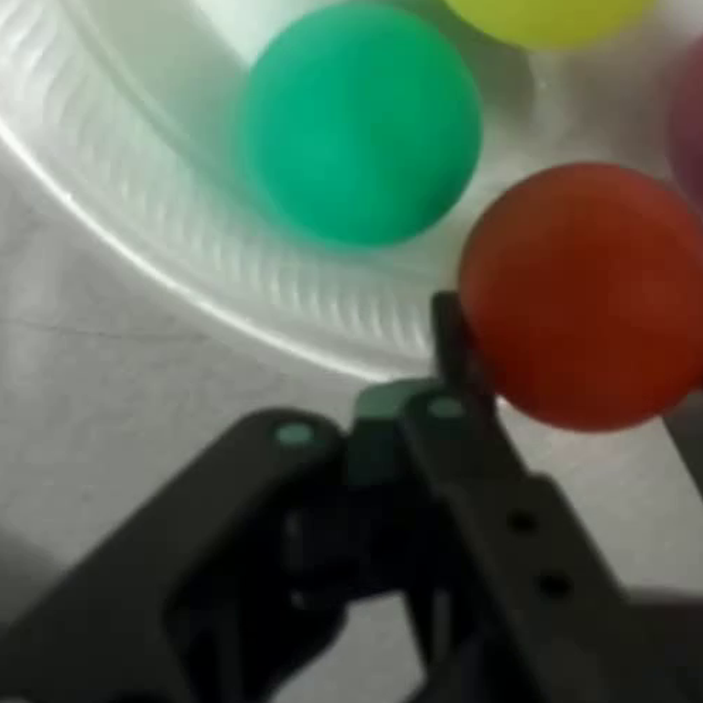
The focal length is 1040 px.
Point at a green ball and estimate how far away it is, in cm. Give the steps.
Pixel: (361, 120)
Opposite edges: (360, 3), (360, 245)
Size in the image = 245 − 3 = 242 px
Physical size ≈ 3.9 cm
Distance = focal length × physical size / size in the image = 1040 × 3.9 / 242 = 16.8 cm
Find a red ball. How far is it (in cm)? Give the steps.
Pixel: (593, 300)
Opposite edges: (550, 169), (640, 422)
Size in the image = √((640 − 550)² + (422 − 169)²) = 269 px
Physical size ≈ 3.9 cm
Distance = focal length × physical size / size in the image = 1040 × 3.9 / 269 = 15.1 cm
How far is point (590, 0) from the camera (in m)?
0.152
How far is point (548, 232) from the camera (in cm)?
14.7
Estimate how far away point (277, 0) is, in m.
0.182
